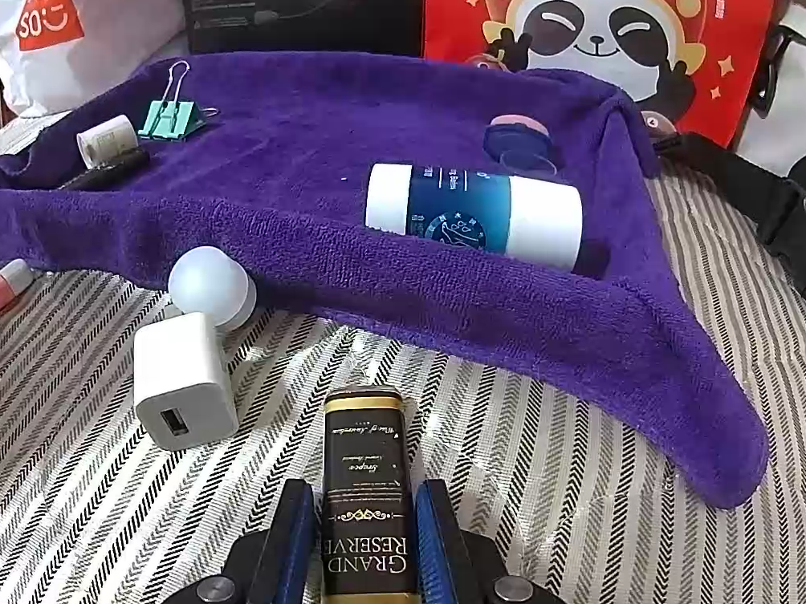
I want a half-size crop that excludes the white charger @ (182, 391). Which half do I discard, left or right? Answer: left
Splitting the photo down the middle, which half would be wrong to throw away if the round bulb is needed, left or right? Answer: left
